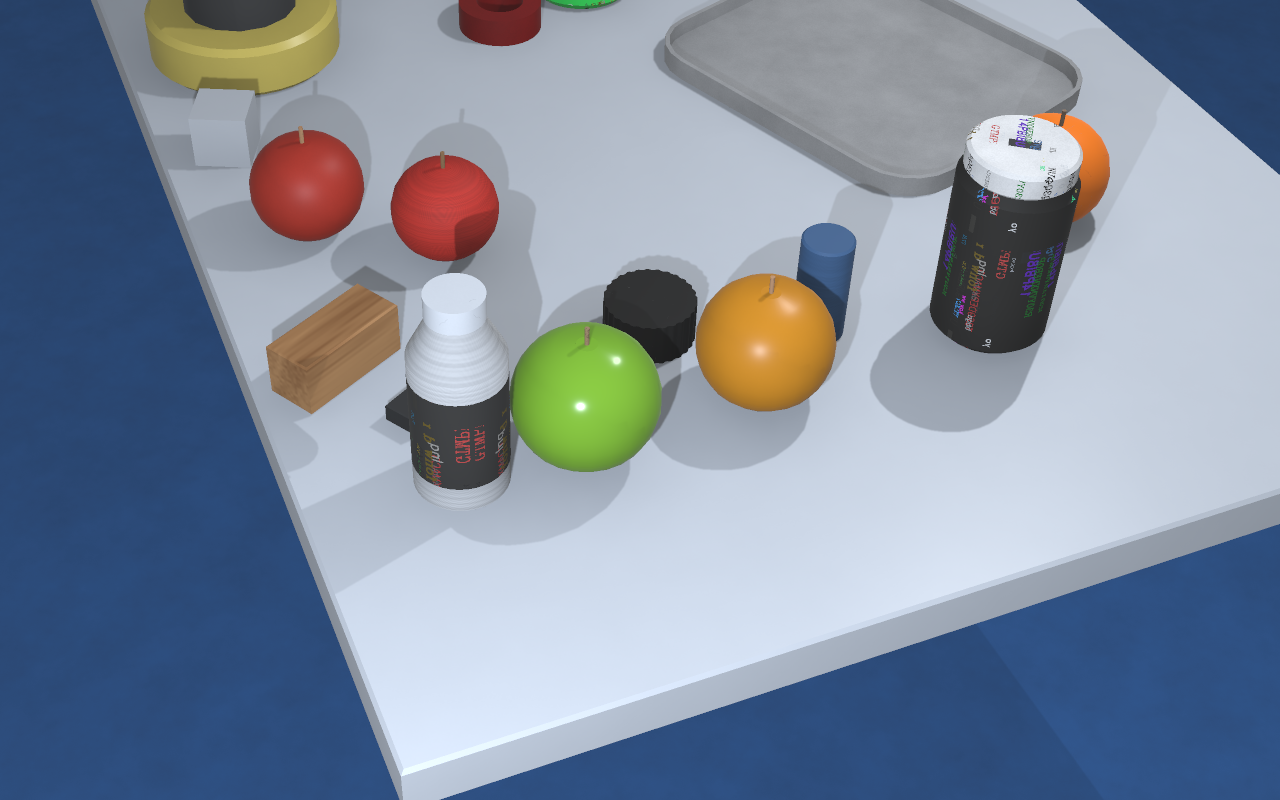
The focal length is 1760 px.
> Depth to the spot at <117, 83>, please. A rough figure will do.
253 cm from the camera.
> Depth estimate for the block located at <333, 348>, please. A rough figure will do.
Somewhere near 91 cm.
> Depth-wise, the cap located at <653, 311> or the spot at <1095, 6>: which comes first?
The closer one is the cap located at <653, 311>.
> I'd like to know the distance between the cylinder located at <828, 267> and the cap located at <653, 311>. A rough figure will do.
That's roughly 10 cm.
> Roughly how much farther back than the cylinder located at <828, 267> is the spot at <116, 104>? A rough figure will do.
by 155 cm
